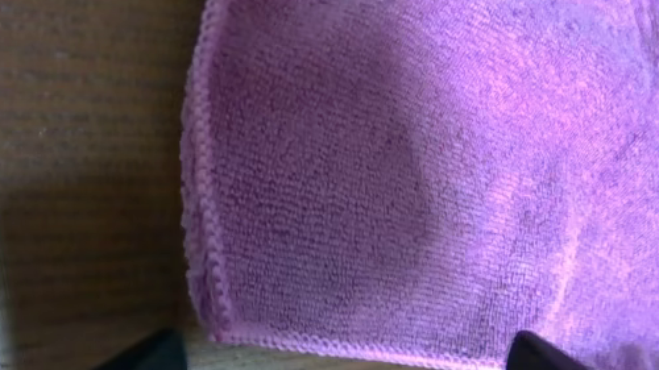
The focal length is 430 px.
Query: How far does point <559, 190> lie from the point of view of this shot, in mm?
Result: Approximately 144 mm.
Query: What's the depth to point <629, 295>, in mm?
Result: Approximately 159 mm.
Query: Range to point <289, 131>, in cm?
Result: Approximately 10.9 cm.
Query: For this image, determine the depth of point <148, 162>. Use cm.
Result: Approximately 10.0 cm.
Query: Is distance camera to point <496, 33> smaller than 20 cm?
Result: Yep.
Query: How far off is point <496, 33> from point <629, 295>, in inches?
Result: Approximately 4.5 in.
